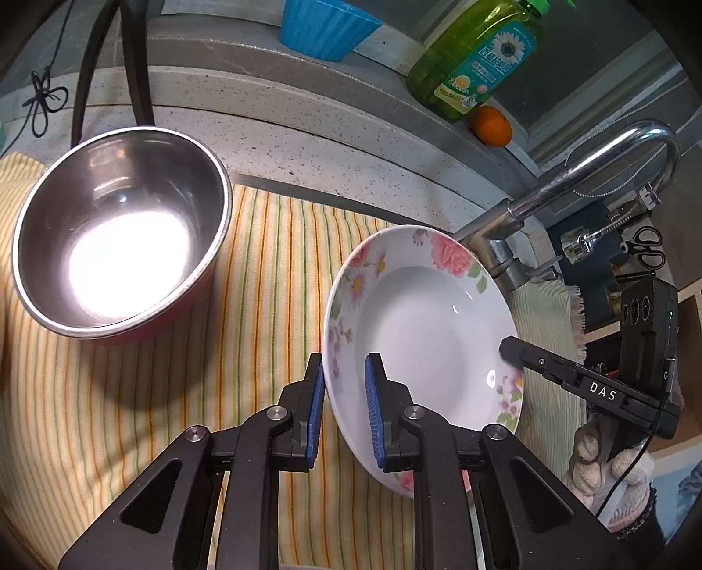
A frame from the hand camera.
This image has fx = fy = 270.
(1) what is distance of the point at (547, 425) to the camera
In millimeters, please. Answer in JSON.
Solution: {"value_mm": 261}
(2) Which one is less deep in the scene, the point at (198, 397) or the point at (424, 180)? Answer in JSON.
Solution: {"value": "point at (198, 397)"}
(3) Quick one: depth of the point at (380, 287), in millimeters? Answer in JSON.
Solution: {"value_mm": 167}
